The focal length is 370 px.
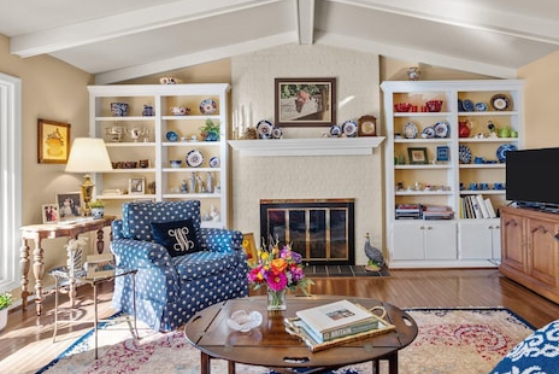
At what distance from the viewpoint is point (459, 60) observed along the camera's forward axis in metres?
4.47

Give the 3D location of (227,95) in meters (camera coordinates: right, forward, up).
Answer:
(-0.67, 4.86, 1.19)

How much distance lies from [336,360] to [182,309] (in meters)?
1.68

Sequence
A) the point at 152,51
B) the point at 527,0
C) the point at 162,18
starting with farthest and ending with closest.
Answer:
the point at 152,51 > the point at 162,18 > the point at 527,0

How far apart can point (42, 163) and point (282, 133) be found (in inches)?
103

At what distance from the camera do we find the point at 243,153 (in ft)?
15.9

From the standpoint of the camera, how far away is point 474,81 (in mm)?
4405

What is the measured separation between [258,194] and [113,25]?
8.07 feet

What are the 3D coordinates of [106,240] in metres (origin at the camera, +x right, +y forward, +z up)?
(-1.94, 4.41, -0.60)

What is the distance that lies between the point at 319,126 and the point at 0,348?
3.70 metres

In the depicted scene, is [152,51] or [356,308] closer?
[356,308]

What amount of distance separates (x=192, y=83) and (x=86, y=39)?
150 cm

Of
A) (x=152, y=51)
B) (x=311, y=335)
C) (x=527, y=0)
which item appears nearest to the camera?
(x=311, y=335)

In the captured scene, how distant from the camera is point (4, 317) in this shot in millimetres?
3034

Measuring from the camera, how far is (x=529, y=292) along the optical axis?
3.52 m

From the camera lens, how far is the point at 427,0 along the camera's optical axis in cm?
316

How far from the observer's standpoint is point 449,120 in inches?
178

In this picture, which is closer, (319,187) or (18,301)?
(18,301)

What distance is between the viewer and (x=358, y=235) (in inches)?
188

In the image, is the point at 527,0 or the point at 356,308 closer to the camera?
the point at 356,308

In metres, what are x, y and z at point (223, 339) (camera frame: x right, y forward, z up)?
(-0.26, 1.83, -0.72)

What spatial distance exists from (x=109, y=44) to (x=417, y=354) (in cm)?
410

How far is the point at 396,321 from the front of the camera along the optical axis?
1.92 metres
